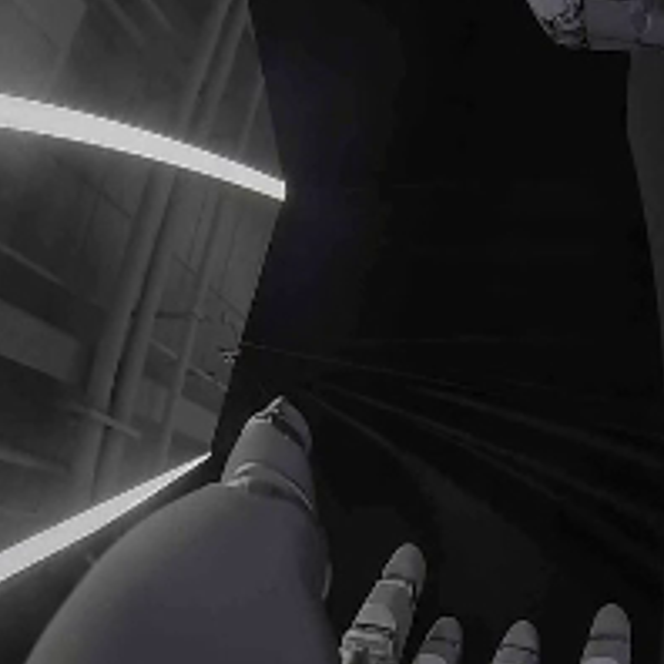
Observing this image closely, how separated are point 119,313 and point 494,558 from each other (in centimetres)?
178.4

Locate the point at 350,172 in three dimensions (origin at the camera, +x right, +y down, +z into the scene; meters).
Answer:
(0.074, -0.488, 1.747)

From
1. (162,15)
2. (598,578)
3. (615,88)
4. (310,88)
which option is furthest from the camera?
(162,15)

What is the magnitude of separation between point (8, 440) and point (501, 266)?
2.127 m

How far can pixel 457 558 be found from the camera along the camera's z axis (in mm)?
983

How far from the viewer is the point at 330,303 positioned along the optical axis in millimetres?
1611

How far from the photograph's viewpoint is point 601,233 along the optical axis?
1.299m

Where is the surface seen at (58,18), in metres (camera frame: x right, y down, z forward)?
(-1.194, -1.247, 1.781)

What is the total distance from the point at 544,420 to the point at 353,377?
22.29 inches

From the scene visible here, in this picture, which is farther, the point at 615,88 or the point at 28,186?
the point at 28,186

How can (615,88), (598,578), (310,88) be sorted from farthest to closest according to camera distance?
(310,88)
(615,88)
(598,578)

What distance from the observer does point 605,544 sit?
885 mm

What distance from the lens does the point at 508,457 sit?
1097 mm

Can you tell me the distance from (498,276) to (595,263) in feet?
0.983

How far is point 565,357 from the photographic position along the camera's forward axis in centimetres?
119.9

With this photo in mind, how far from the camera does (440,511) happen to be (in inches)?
42.01

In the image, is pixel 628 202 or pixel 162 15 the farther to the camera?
pixel 162 15

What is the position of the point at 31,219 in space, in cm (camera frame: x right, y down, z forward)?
(-134.8, -48.4, 183.6)

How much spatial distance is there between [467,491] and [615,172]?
91.9cm

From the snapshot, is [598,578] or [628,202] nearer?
[598,578]

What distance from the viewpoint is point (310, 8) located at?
131.1 cm

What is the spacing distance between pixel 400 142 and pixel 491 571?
1135mm

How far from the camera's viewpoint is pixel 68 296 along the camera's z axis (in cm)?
203.0
